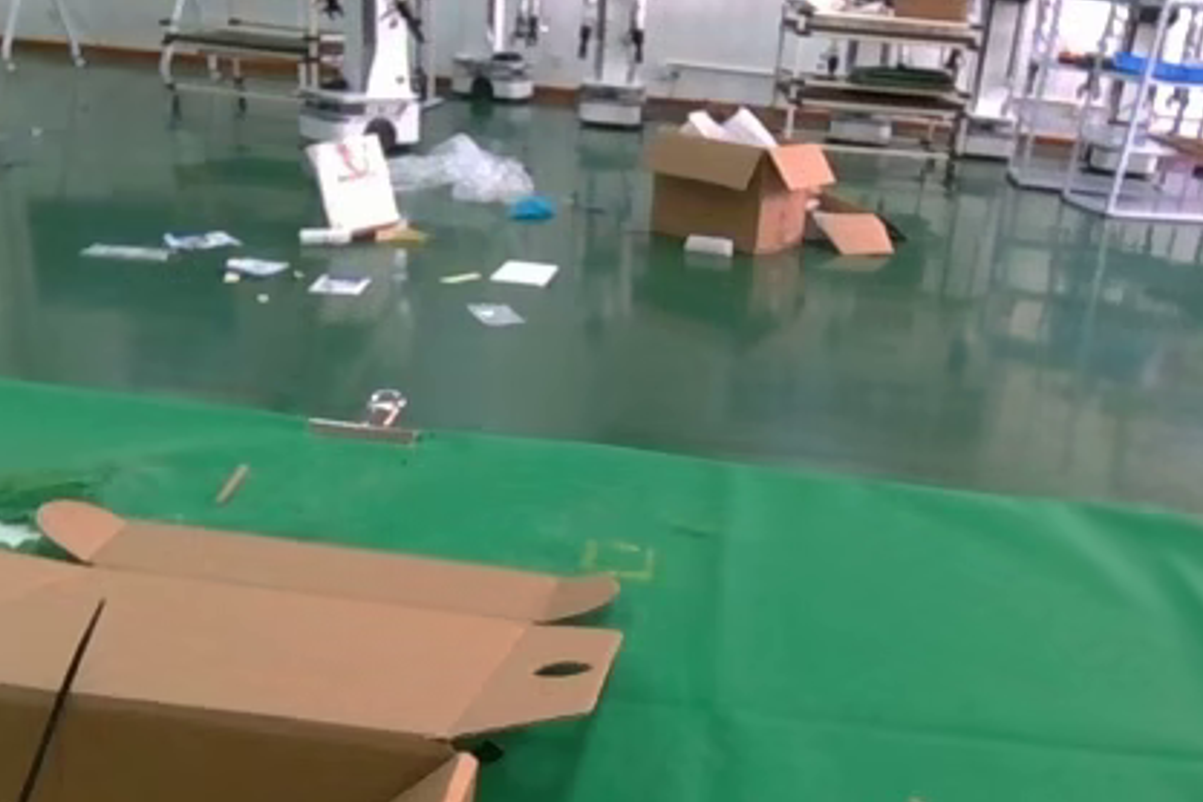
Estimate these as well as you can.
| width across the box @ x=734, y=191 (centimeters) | 36 |
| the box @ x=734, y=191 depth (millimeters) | 3953 |
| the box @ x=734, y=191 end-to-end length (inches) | 22 |
